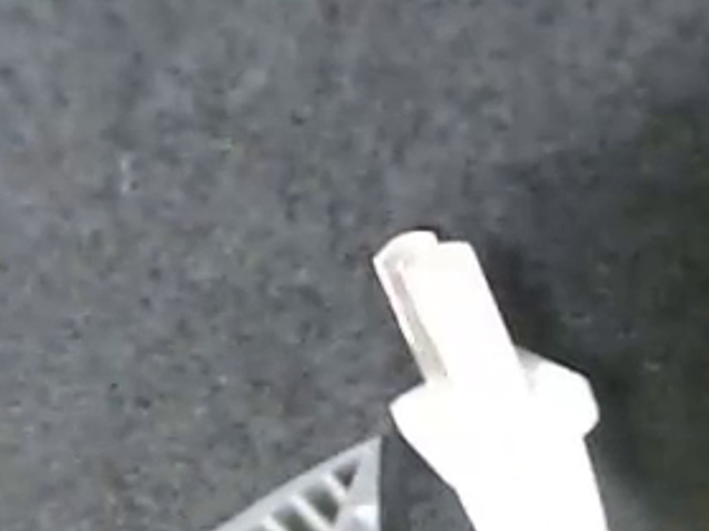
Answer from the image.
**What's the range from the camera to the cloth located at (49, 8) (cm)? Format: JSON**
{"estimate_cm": 10.7}

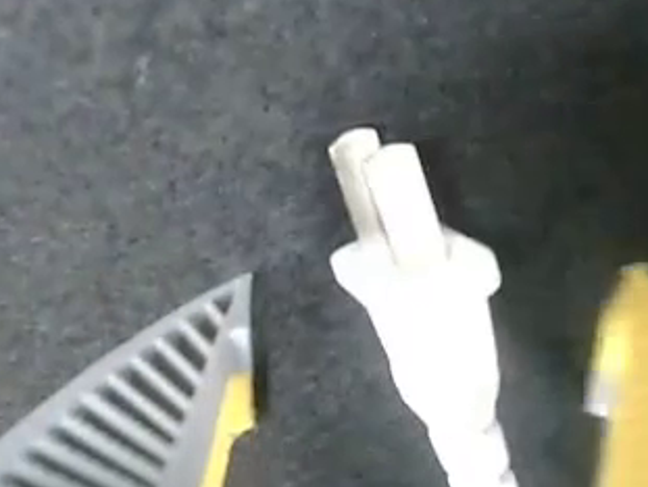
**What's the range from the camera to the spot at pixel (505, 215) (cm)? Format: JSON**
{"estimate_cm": 12.4}

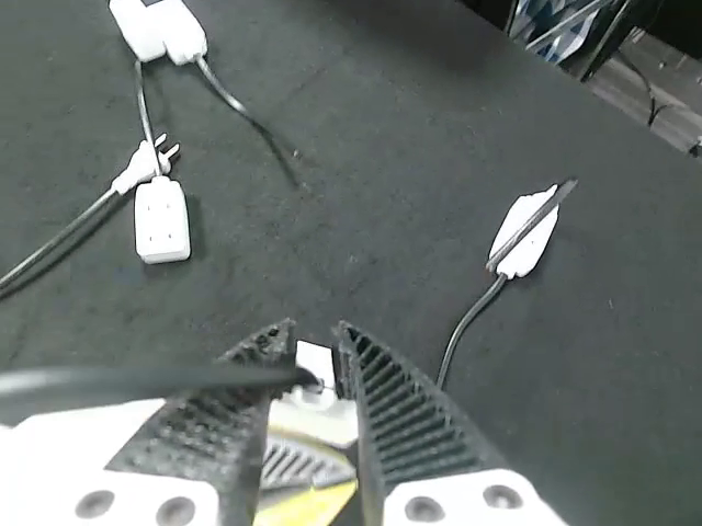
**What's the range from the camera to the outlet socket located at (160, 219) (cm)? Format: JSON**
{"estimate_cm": 32.2}

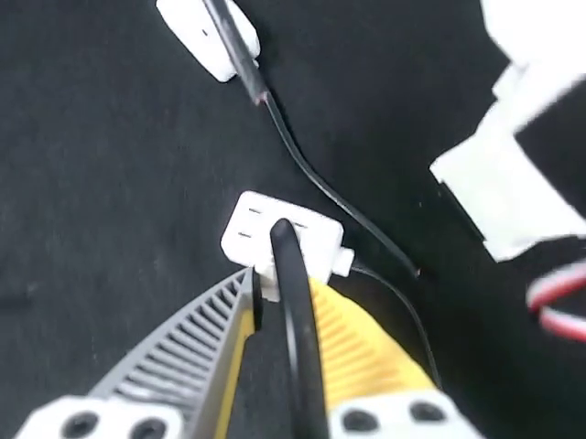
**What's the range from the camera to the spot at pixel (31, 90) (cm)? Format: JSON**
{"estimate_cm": 22.1}

